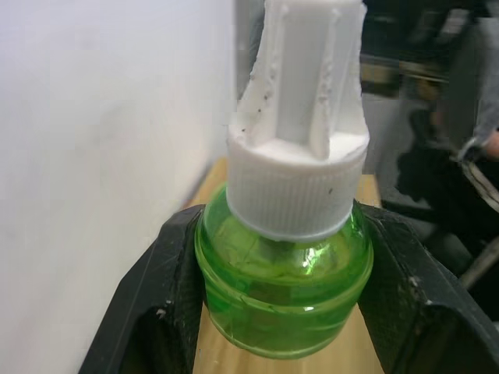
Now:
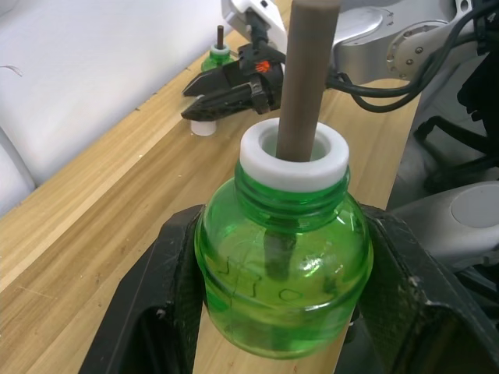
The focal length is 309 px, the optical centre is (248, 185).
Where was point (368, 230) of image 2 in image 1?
on the gripper
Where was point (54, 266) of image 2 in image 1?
out of view
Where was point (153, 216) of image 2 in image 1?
out of view
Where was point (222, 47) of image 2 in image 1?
hidden
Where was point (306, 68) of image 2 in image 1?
moved
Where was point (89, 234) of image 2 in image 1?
out of view
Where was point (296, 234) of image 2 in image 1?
moved
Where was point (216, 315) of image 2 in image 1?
on the gripper
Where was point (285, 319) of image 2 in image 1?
moved
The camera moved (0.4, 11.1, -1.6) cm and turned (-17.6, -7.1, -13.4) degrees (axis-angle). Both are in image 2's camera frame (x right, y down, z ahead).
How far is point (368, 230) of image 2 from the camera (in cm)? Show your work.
In image 1: it moves with the camera, so can't triangulate
Depth by eye ≈ 7.4 cm
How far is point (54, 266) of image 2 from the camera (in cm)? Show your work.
In image 1: out of view, so can't triangulate
Depth by eye ≈ 25.5 cm
